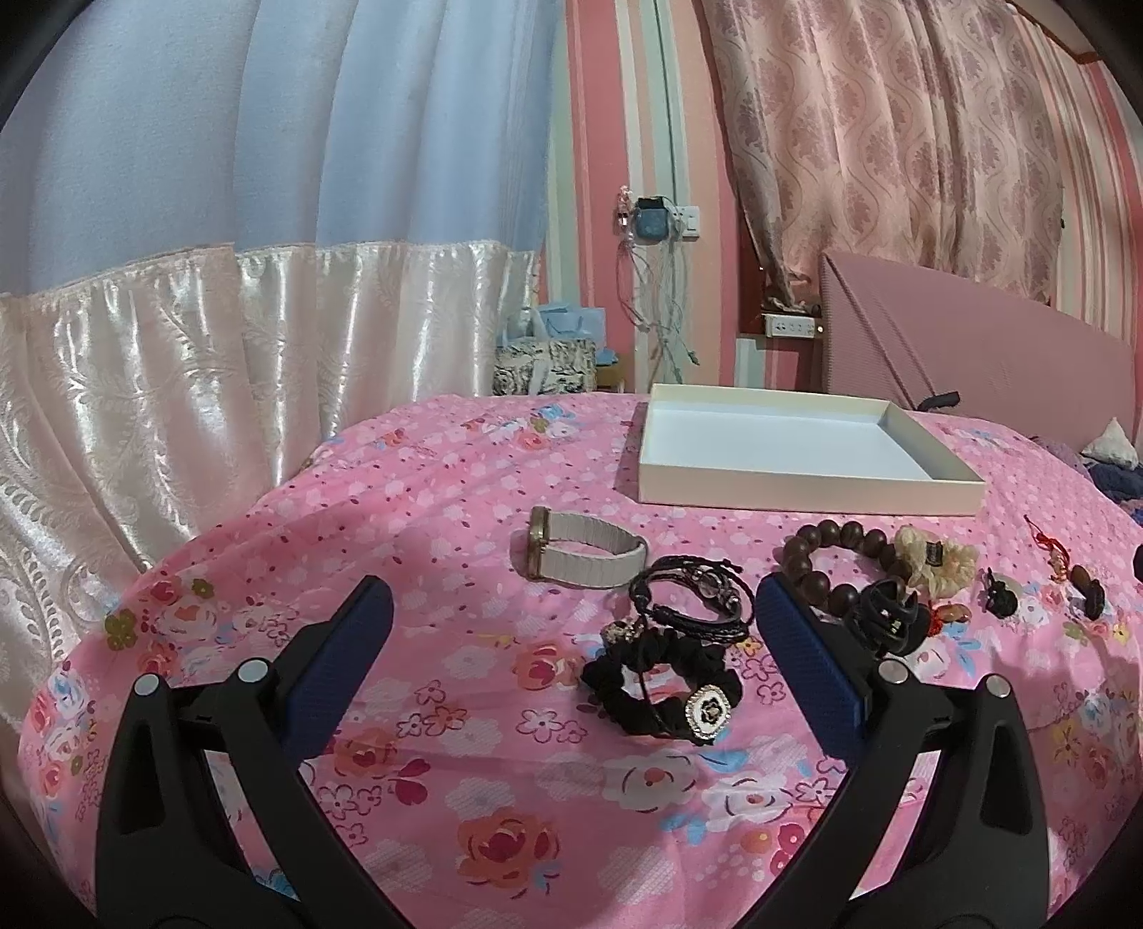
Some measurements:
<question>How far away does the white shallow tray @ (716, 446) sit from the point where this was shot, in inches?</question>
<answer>17.1in</answer>
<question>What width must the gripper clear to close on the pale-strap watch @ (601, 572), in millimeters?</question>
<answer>70mm</answer>
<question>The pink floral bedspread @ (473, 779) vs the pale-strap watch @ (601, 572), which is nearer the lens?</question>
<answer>the pink floral bedspread</answer>
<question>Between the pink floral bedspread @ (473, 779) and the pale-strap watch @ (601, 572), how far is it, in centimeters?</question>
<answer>13.7cm</answer>
